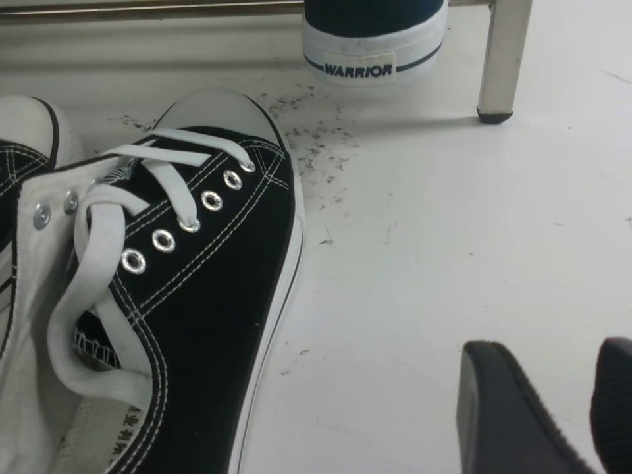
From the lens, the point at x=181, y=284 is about 9.1 inches away.
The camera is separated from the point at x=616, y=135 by 15.1 inches.
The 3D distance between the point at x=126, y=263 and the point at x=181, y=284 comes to 0.9 inches.
